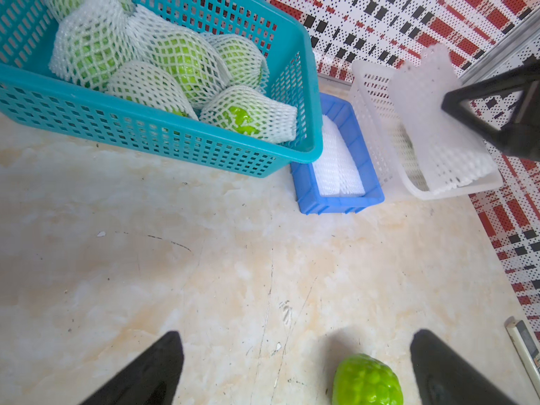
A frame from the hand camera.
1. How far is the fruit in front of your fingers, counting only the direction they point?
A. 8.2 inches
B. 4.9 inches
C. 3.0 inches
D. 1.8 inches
C.
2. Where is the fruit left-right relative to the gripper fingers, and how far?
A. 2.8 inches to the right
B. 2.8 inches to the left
A.
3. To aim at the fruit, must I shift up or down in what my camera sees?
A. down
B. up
A.
